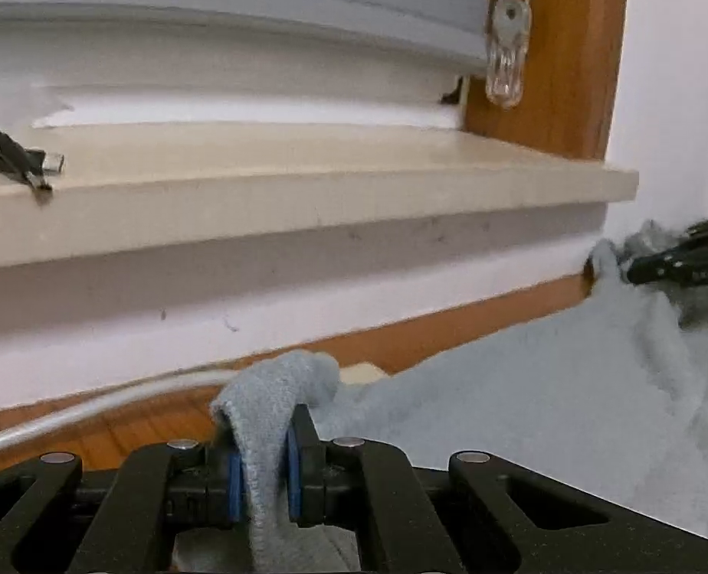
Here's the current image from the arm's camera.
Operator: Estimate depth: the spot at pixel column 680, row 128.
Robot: Measured from the camera, the spot at pixel column 680, row 128 is 0.667 m away.
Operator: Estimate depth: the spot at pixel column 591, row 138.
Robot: Measured from the camera, the spot at pixel column 591, row 138 is 0.452 m away.
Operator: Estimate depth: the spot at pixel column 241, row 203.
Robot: Measured from the camera, the spot at pixel column 241, row 203 is 0.223 m away.
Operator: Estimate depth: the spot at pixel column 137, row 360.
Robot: Measured from the camera, the spot at pixel column 137, row 360 is 0.264 m away.
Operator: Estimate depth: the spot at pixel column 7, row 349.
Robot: Measured from the camera, the spot at pixel column 7, row 349 is 0.216 m away.
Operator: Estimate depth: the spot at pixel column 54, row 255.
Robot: Measured from the camera, the spot at pixel column 54, row 255 is 0.178 m away.
